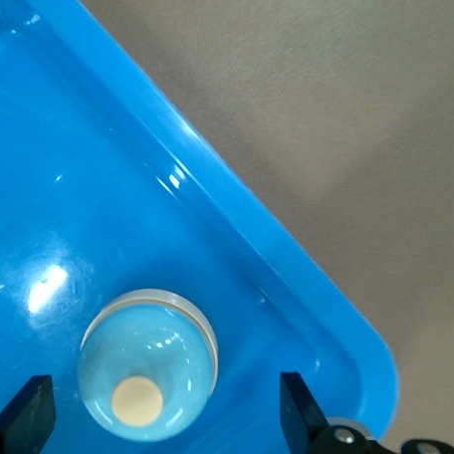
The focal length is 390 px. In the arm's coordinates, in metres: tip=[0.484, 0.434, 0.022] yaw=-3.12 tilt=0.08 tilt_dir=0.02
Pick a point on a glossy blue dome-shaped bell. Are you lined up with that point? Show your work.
Glossy blue dome-shaped bell: pixel (147, 365)
Spot straight below the gripper: (165, 380)
Offset right in the image ≈ -0.006 m
Offset up in the image ≈ 0.011 m
Image right, in the arm's axes = (cos(yaw), sin(yaw)) = (cos(-3.12), sin(-3.12)) = (-1.000, -0.022)
Image up, in the arm's axes = (-sin(yaw), cos(yaw)) = (0.022, -1.000)
Move = offset right × image right + offset up × image up = -0.006 × (-1.000, -0.022) + 0.011 × (0.022, -1.000) = (0.006, -0.011) m
Goal = tip + move = (0.484, 0.434) + (0.006, -0.011) = (0.490, 0.423) m
Distance to move = √(0.006² + (-0.011)²) = 0.013 m
Lined up (within 0.02 m)? 0.013 < 0.02, so yes
